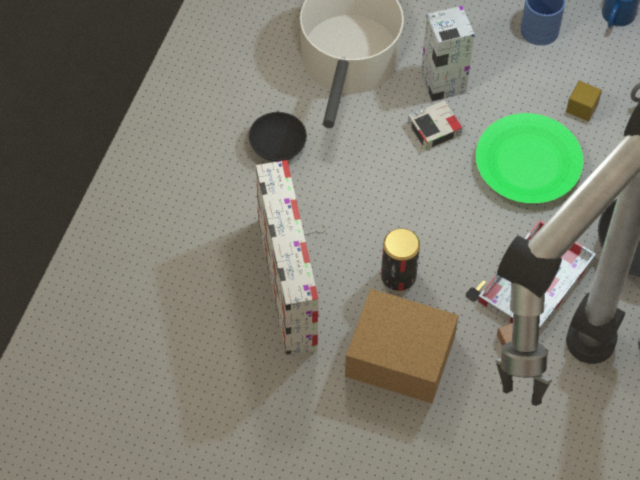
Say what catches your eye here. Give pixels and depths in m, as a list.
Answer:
- bowl (277, 136): 3.390 m
- can (400, 259): 3.122 m

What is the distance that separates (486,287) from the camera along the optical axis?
3204 millimetres

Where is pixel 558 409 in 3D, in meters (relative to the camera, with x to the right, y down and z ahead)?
(0.421, 0.299, 3.107)

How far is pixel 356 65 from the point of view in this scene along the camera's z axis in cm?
336.3

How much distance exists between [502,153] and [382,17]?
1.252 feet

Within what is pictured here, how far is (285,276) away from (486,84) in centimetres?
69.4

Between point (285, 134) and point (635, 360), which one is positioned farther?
point (285, 134)

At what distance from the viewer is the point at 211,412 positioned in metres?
3.098

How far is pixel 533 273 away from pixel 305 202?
0.808 meters

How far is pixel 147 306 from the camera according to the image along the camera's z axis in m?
3.204

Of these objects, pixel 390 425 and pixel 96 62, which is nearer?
pixel 390 425

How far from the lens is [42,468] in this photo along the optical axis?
3041 mm

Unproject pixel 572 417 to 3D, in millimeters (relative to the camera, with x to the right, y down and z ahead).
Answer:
(445, 313, 3099)

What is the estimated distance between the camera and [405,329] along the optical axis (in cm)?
308.9

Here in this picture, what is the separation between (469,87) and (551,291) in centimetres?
47.6

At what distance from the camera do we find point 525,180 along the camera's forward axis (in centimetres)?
334.4

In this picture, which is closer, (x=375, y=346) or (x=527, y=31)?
(x=375, y=346)

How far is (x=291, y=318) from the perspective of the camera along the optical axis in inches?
119.66
